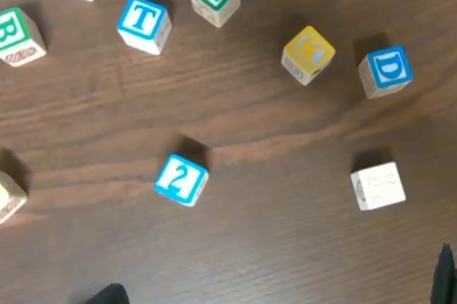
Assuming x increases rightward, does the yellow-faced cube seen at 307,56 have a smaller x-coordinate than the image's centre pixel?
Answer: No.
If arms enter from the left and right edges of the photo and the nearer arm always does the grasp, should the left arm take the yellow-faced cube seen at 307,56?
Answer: No.
